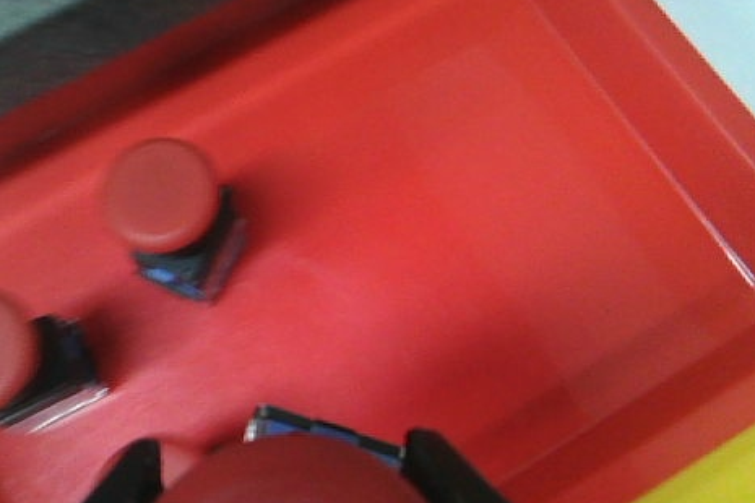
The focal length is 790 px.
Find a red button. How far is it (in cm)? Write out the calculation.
Location: (163, 192)
Edge pixels: (106, 195), (218, 195)
Apparent size = 218 − 106 = 112 px
Real size ≈ 3.6 cm
Depth = focal length × real size / apparent size = 790 × 3.6 / 112 = 25.4 cm
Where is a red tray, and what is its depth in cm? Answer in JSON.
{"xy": [528, 245], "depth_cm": 31.4}
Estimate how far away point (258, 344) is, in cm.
31.0
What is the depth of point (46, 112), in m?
0.305
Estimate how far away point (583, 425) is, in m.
0.292
